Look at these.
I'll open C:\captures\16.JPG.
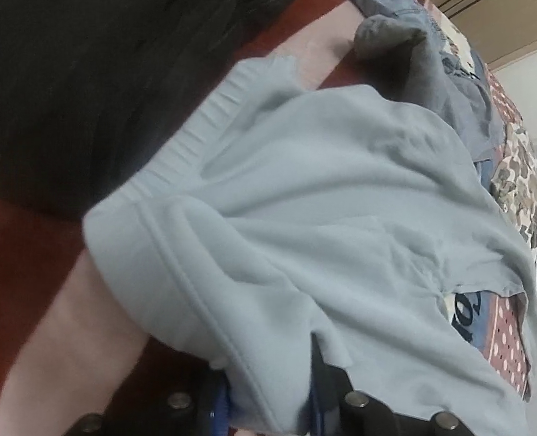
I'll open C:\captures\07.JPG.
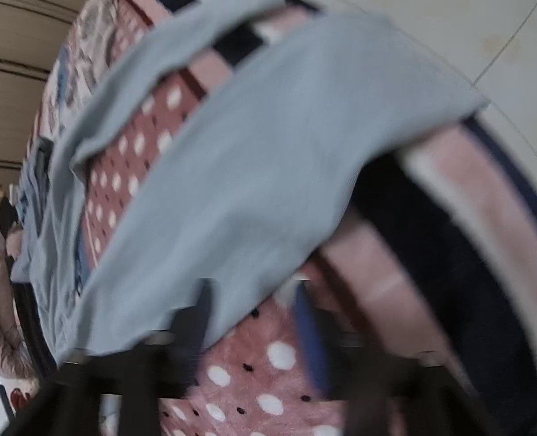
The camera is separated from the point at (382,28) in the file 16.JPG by 25.5 centimetres.
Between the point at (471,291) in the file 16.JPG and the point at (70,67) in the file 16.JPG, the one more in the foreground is the point at (70,67) in the file 16.JPG.
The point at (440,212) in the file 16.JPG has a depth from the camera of 29.5 centimetres.
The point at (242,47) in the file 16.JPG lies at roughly 24.3 centimetres from the camera.
